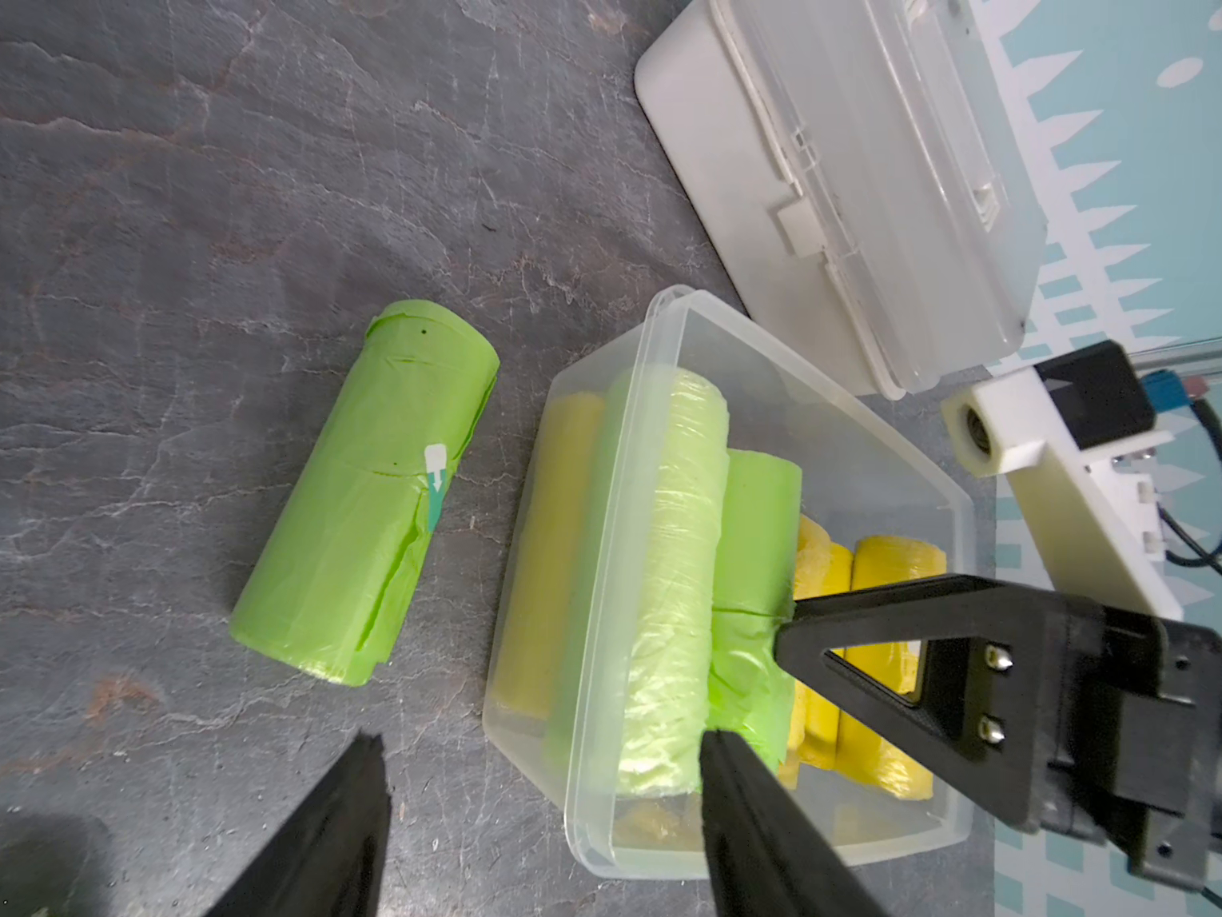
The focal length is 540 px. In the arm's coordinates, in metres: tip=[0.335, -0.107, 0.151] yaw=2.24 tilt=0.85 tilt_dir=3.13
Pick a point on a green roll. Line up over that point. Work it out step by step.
Green roll: pixel (319, 614)
Where the gripper would land: (366, 674)
Error right in the picture ≈ -0.016 m
Error up in the picture ≈ 0.019 m
Picture right, in the arm's axes = (cos(yaw), sin(yaw)) = (cos(2.24), sin(2.24)) = (-0.620, 0.784)
Picture up, in the arm's axes = (-sin(yaw), cos(yaw)) = (-0.784, -0.620)
Move = error right * picture right + error up * picture up = -0.016 * (-0.620, 0.784) + 0.019 * (-0.784, -0.620) = (-0.005, -0.024) m
Target = tip + move = (0.335, -0.107) + (-0.005, -0.024) = (0.330, -0.131) m
Distance to move = sqrt((-0.005)^2 + (-0.024)^2) = 0.025 m
Already lined up (within 0.02 m)? 0.025 >= 0.02, so no
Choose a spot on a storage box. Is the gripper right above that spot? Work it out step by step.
Storage box: pixel (825, 111)
Where the gripper would land: (366, 674)
Error right in the picture ≈ 0.207 m
Error up in the picture ≈ 0.248 m
Picture right, in the arm's axes = (cos(yaw), sin(yaw)) = (cos(2.24), sin(2.24)) = (-0.620, 0.784)
Picture up, in the arm's axes = (-sin(yaw), cos(yaw)) = (-0.784, -0.620)
Move = error right * picture right + error up * picture up = 0.207 * (-0.620, 0.784) + 0.248 * (-0.784, -0.620) = (-0.323, 0.009) m
Target = tip + move = (0.335, -0.107) + (-0.323, 0.009) = (0.012, -0.098) m
Distance to move = sqrt((-0.323)^2 + 0.009^2) = 0.323 m
Lined up (within 0.02 m)? 0.323 >= 0.02, so no
